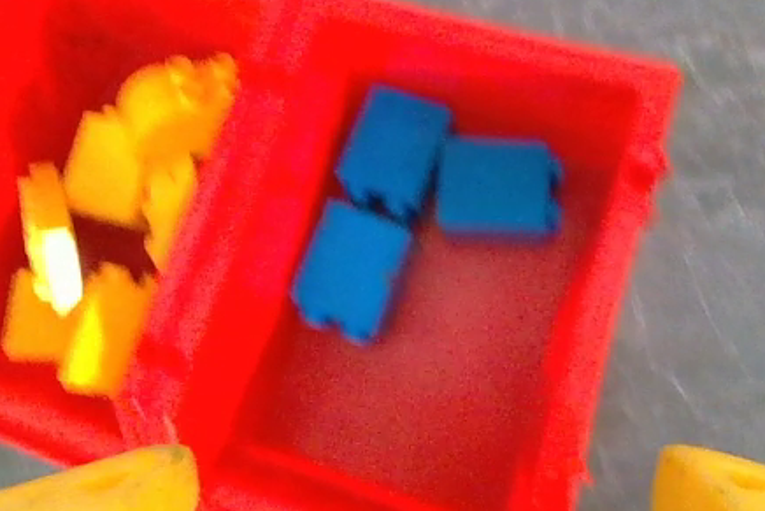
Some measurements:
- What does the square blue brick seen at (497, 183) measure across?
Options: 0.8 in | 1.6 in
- 1.6 in
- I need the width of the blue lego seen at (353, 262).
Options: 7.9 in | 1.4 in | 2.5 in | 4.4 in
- 1.4 in
